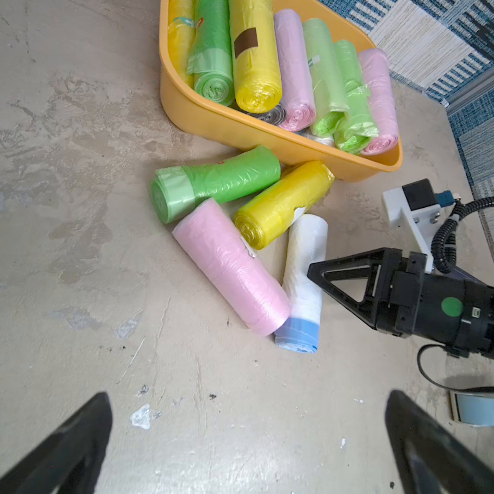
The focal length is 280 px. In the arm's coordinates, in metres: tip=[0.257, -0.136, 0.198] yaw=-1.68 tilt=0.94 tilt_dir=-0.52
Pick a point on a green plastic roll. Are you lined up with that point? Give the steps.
Green plastic roll: at (184, 185)
Going straight down, the gripper lands at: (152, 376)
Offset right in the picture ≈ 0.004 m
Offset up in the picture ≈ 0.155 m
Picture right, in the arm's axes = (cos(yaw), sin(yaw)) = (cos(-1.68), sin(-1.68)) = (-0.109, -0.994)
Picture up, in the arm's axes = (-sin(yaw), cos(yaw)) = (0.994, -0.109)
Move = offset right × picture right + offset up × picture up = 0.004 × (-0.109, -0.994) + 0.155 × (0.994, -0.109) = (0.154, -0.021) m
Target = tip + move = (0.257, -0.136) + (0.154, -0.021) = (0.411, -0.157) m
Length of the move = √(0.154² + (-0.021)²) = 0.155 m
Lined up (within 0.02 m)? 0.155 ≥ 0.02, so no
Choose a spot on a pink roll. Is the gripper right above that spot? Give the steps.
Pink roll: at (206, 234)
Going straight down, the gripper lands at: (152, 376)
Offset right in the picture ≈ 0.029 m
Offset up in the picture ≈ 0.114 m
Picture right, in the arm's axes = (cos(yaw), sin(yaw)) = (cos(-1.68), sin(-1.68)) = (-0.109, -0.994)
Picture up, in the arm's axes = (-sin(yaw), cos(yaw)) = (0.994, -0.109)
Move = offset right × picture right + offset up × picture up = 0.029 × (-0.109, -0.994) + 0.114 × (0.994, -0.109) = (0.110, -0.041) m
Target = tip + move = (0.257, -0.136) + (0.110, -0.041) = (0.367, -0.177) m
Length of the move = √(0.110² + (-0.041)²) = 0.117 m
Lined up (within 0.02 m)? 0.117 ≥ 0.02, so no
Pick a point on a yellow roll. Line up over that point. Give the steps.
Yellow roll: at (268, 215)
Going straight down, the gripper lands at: (152, 376)
Offset right in the picture ≈ 0.094 m
Offset up in the picture ≈ 0.146 m
Picture right, in the arm's axes = (cos(yaw), sin(yaw)) = (cos(-1.68), sin(-1.68)) = (-0.109, -0.994)
Picture up, in the arm's axes = (-sin(yaw), cos(yaw)) = (0.994, -0.109)
Move = offset right × picture right + offset up × picture up = 0.094 × (-0.109, -0.994) + 0.146 × (0.994, -0.109) = (0.135, -0.109) m
Target = tip + move = (0.257, -0.136) + (0.135, -0.109) = (0.392, -0.245) m
Length of the move = √(0.135² + (-0.109)²) = 0.174 m
Lined up already (within 0.02 m)? 0.174 ≥ 0.02, so no
